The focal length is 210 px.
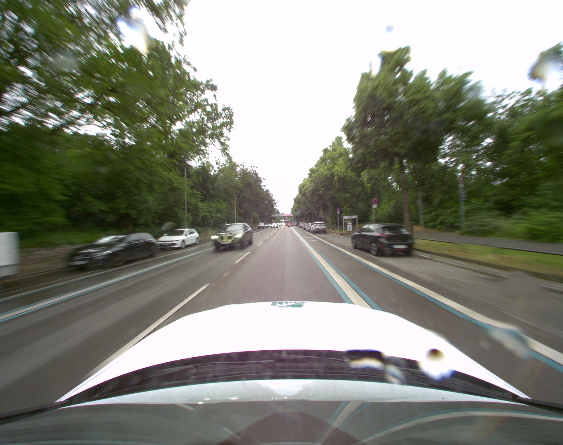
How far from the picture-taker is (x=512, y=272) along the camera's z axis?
18.2 feet

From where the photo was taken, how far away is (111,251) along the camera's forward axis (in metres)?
8.97

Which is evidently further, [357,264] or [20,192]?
[20,192]

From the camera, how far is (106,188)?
14.8 metres

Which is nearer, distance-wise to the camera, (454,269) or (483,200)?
(454,269)

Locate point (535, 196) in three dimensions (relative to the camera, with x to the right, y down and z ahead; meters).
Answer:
(18.97, -1.88, 15.97)

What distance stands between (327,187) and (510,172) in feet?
51.7

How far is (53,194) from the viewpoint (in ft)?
31.9

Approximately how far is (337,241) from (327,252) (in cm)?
606

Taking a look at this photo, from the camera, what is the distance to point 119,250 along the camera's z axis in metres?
9.21

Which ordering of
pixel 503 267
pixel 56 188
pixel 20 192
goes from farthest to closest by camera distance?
pixel 56 188 → pixel 20 192 → pixel 503 267

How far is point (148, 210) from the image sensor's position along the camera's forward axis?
17.4 meters

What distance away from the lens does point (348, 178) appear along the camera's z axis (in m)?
23.5

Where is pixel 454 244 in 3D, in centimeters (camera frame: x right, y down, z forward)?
(751, 104, 937)

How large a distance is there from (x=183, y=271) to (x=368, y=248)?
8084 mm

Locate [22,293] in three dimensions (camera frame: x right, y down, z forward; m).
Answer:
(-6.93, 1.86, 5.54)

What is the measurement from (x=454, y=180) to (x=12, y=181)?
30725mm

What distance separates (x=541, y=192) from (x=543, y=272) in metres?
14.9

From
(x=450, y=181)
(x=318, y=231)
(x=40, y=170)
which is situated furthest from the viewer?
(x=318, y=231)

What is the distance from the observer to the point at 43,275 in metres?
7.83

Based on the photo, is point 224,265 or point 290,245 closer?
point 224,265

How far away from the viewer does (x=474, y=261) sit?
6.77 meters

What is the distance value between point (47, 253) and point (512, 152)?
95.6 ft
